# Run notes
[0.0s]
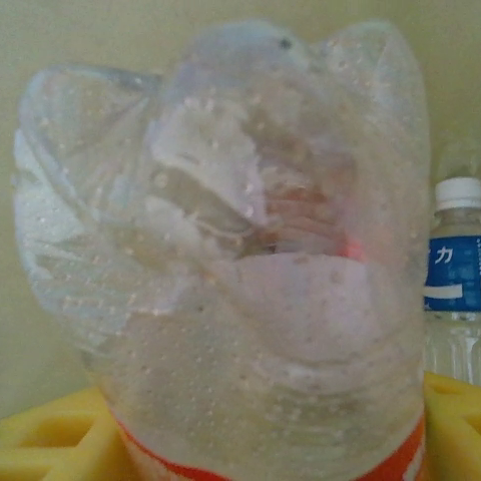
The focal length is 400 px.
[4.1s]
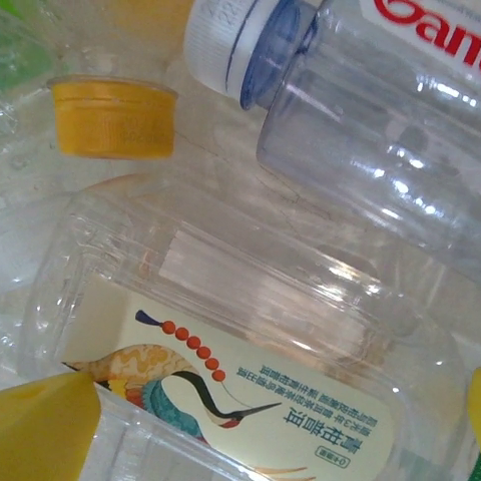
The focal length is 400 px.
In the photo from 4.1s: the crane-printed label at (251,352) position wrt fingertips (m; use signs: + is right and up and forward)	[-0.007, 0.015, -0.004]
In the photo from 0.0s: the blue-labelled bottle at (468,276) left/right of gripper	right
